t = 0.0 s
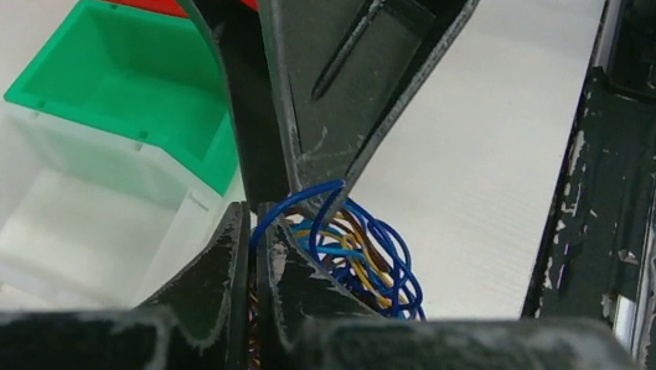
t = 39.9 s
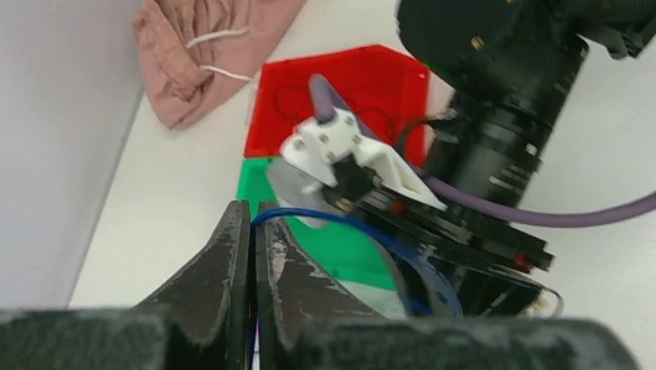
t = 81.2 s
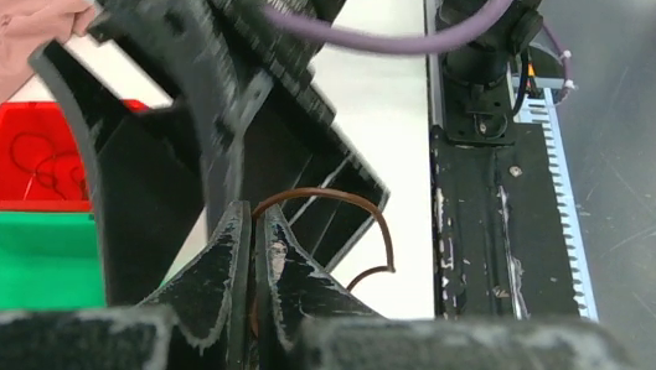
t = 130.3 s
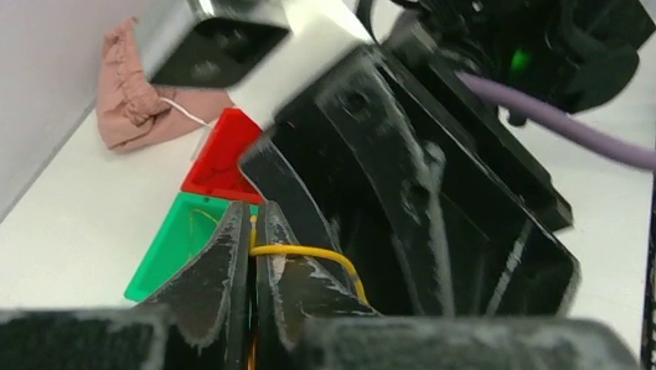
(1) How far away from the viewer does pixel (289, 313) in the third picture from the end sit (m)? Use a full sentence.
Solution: Relative to the camera, pixel (289, 313) in the third picture from the end sits at a depth of 0.076 m.
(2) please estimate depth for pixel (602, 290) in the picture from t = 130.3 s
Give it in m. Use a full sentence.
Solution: Pixel (602, 290) in the picture from t = 130.3 s has a depth from the camera of 0.503 m.
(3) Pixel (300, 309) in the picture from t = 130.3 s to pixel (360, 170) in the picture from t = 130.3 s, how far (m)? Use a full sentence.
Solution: As the crow flies, pixel (300, 309) in the picture from t = 130.3 s to pixel (360, 170) in the picture from t = 130.3 s is 0.110 m.
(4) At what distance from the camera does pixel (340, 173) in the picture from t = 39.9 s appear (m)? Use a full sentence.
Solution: Pixel (340, 173) in the picture from t = 39.9 s appears at a camera distance of 0.244 m.
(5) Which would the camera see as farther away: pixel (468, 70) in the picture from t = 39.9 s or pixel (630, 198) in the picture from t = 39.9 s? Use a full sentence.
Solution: Out of pixel (468, 70) in the picture from t = 39.9 s and pixel (630, 198) in the picture from t = 39.9 s, the one further from the camera is pixel (630, 198) in the picture from t = 39.9 s.
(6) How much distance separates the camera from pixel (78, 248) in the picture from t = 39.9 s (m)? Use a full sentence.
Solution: The distance between the lens and pixel (78, 248) in the picture from t = 39.9 s is 0.741 m.
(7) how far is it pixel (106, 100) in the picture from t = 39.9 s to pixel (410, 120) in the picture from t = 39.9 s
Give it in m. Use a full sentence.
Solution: A string stretched from pixel (106, 100) in the picture from t = 39.9 s to pixel (410, 120) in the picture from t = 39.9 s would measure 0.475 m.
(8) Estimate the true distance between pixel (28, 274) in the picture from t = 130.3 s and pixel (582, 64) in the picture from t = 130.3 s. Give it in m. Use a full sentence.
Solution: As the crow flies, pixel (28, 274) in the picture from t = 130.3 s to pixel (582, 64) in the picture from t = 130.3 s is 0.608 m.
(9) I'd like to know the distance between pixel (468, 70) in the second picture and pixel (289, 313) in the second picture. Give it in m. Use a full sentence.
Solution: As the crow flies, pixel (468, 70) in the second picture to pixel (289, 313) in the second picture is 0.191 m.
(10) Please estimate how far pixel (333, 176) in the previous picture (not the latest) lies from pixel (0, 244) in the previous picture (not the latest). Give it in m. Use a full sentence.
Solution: The distance from pixel (333, 176) in the previous picture (not the latest) to pixel (0, 244) in the previous picture (not the latest) is 0.418 m.
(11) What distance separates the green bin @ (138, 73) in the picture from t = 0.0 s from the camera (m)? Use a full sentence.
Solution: The distance from the camera to the green bin @ (138, 73) in the picture from t = 0.0 s is 0.490 m.
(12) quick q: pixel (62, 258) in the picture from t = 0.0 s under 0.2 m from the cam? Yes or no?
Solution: No.
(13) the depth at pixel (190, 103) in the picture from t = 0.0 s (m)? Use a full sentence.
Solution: Along the camera's viewing axis, pixel (190, 103) in the picture from t = 0.0 s is 0.477 m out.
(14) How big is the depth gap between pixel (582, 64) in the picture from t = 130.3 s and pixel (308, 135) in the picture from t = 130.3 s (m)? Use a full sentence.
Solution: The distance from the camera to pixel (582, 64) in the picture from t = 130.3 s exceeds that to pixel (308, 135) in the picture from t = 130.3 s by 0.065 m.
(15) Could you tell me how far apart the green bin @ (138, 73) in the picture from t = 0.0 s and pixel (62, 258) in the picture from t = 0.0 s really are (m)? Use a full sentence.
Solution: Taking depth into account, the green bin @ (138, 73) in the picture from t = 0.0 s and pixel (62, 258) in the picture from t = 0.0 s are 0.189 m apart.
